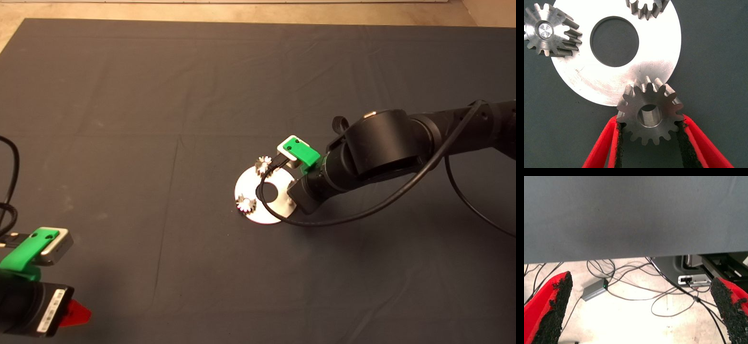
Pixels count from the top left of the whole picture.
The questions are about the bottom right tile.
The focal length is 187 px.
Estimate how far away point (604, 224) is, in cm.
19.8
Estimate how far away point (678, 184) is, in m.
0.175
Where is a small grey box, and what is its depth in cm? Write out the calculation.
Position in the image: (595, 290)
Opposite edges: (581, 297), (608, 282)
Apparent span = √((608 − 581)² + (297 − 282)²) = 31 px
Real span ≈ 23.9 cm
Distance = focal length × real span ÷ apparent span = 187 × 23.9 ÷ 31 = 144.2 cm
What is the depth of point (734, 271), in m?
0.675
